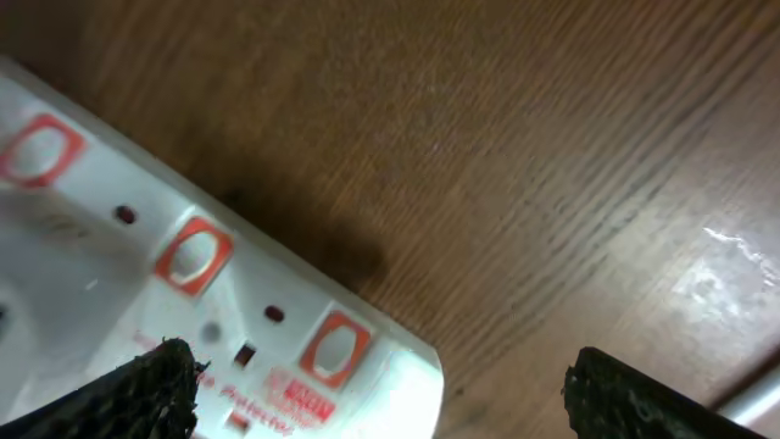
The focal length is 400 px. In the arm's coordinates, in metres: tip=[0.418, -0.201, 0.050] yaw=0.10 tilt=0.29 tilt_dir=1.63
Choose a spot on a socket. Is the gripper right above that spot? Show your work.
Socket: pixel (183, 274)
Spot straight below the gripper: (384, 289)
Error right in the image: about -0.064 m
Error up in the image: about 0.012 m
Image right, in the arm's axes = (cos(yaw), sin(yaw)) = (cos(0.10), sin(0.10)) = (0.995, 0.100)
Image up, in the arm's axes = (-sin(yaw), cos(yaw)) = (-0.100, 0.995)
Move = error right * image right + error up * image up = -0.064 * (0.995, 0.100) + 0.012 * (-0.100, 0.995) = (-0.065, 0.006) m
Target = tip + move = (0.418, -0.201) + (-0.065, 0.006) = (0.353, -0.195) m
Length of the move = sqrt((-0.065)^2 + 0.006^2) = 0.065 m
Lined up (within 0.02 m)? 0.065 >= 0.02, so no
